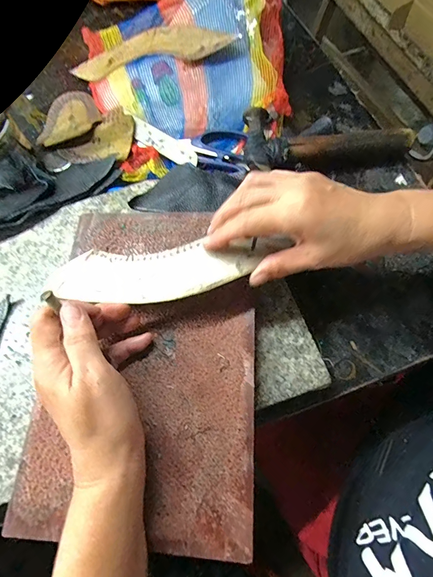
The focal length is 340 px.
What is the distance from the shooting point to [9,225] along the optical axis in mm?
364

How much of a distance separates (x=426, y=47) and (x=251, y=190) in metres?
0.91

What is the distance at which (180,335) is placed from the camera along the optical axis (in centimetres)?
29.3

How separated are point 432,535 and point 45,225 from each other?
1.423 ft

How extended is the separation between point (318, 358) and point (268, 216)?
134mm

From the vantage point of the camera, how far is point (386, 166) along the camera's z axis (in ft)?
1.27

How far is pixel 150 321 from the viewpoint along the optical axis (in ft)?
0.99

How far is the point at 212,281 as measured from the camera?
0.28 metres

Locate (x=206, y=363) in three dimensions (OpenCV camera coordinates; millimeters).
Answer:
(-8, 62, 282)

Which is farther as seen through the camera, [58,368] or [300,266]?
[300,266]

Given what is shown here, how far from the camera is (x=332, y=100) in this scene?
0.44m

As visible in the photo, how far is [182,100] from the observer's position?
0.41 m

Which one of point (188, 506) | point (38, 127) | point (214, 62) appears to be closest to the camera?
point (188, 506)

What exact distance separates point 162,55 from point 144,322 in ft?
1.12

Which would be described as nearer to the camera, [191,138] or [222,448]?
[222,448]

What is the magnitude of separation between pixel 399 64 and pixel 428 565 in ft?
3.71

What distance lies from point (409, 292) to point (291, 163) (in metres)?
0.18

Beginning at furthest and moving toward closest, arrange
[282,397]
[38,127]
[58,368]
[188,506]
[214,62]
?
[38,127], [214,62], [282,397], [188,506], [58,368]

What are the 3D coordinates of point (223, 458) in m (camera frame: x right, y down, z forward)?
(0.005, 0.127, 0.254)

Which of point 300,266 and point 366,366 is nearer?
point 300,266

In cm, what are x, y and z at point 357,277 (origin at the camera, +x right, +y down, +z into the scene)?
(14.1, -1.1, 33.9)

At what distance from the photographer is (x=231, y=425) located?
0.26m

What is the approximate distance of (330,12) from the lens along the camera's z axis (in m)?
1.22
